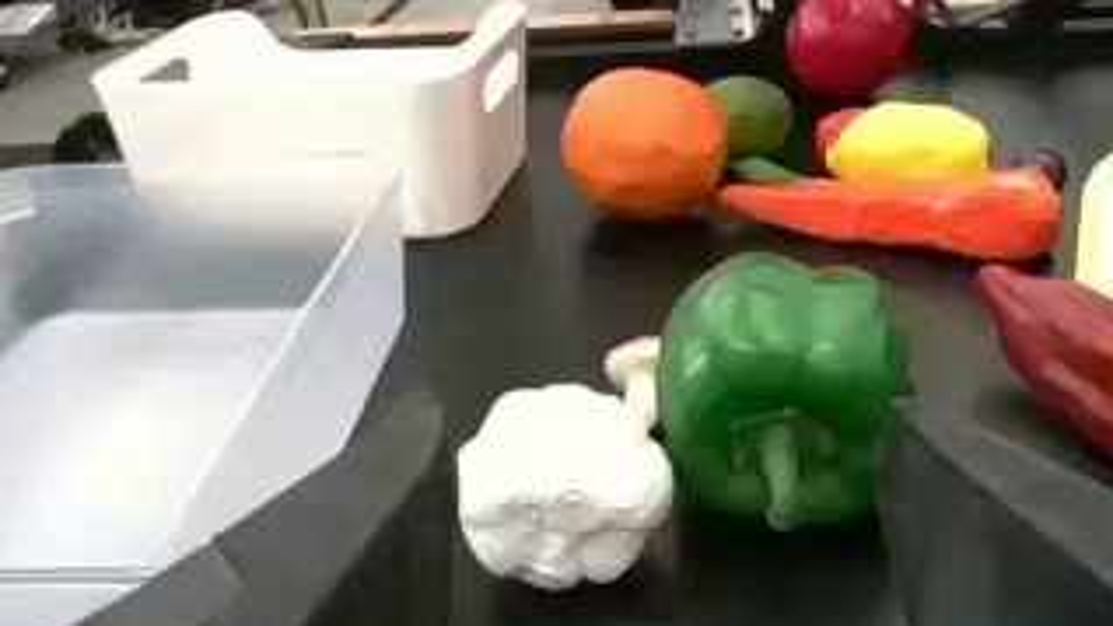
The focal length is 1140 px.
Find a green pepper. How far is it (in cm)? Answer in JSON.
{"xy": [782, 382], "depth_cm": 30.4}
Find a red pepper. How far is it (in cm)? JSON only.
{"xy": [985, 218], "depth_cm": 46.4}
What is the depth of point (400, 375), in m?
0.432
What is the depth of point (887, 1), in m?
0.641
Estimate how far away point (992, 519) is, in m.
0.081
